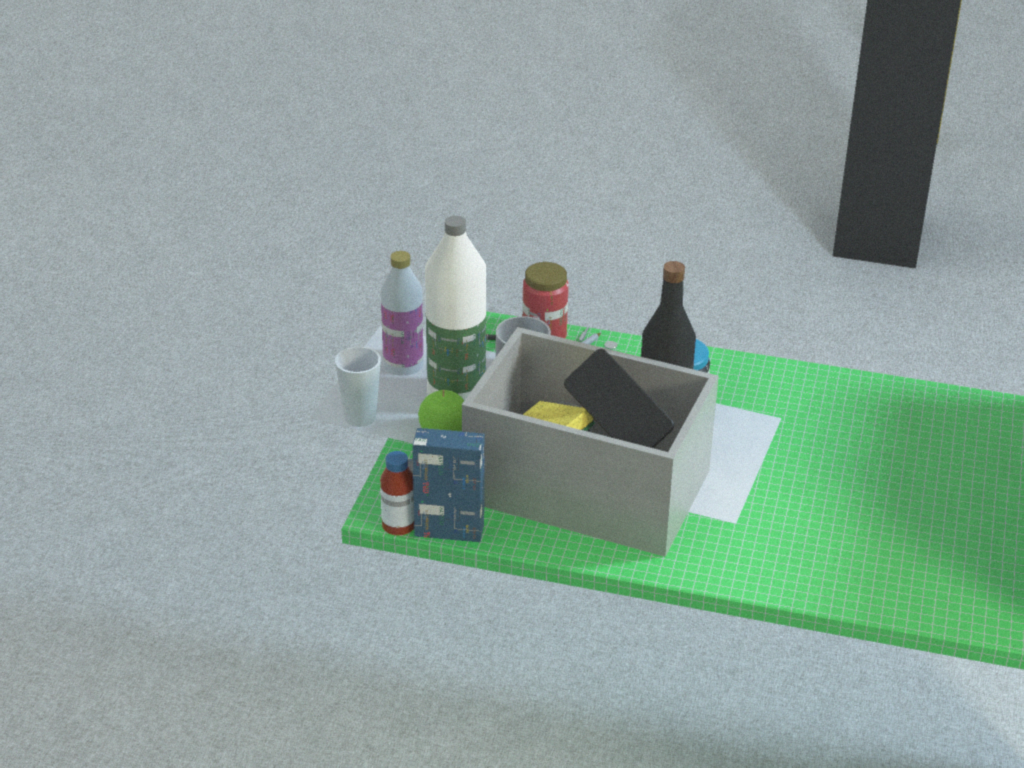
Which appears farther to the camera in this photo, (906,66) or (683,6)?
(683,6)

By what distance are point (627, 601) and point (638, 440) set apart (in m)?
1.183

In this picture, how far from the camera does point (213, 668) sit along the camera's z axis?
3474mm

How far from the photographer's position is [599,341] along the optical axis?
292.2 cm

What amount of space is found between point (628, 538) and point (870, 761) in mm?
1032

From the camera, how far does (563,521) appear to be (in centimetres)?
255.0

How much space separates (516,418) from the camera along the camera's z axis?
2.479 metres

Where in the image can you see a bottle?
(397, 495)

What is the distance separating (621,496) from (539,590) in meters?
1.204

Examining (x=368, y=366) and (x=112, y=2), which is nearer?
(x=368, y=366)

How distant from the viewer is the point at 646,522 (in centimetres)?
249.3

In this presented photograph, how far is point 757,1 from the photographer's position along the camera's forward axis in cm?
586.6

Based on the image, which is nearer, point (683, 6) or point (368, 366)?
point (368, 366)

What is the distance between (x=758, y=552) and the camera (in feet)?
8.281

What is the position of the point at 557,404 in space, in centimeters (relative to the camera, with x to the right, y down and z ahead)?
(6.4, 2.9, 259.2)

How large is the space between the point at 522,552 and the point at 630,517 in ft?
0.508

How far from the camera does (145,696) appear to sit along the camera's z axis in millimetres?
3414

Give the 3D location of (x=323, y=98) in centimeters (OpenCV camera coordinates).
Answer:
(-54.0, -81.7, 530.6)
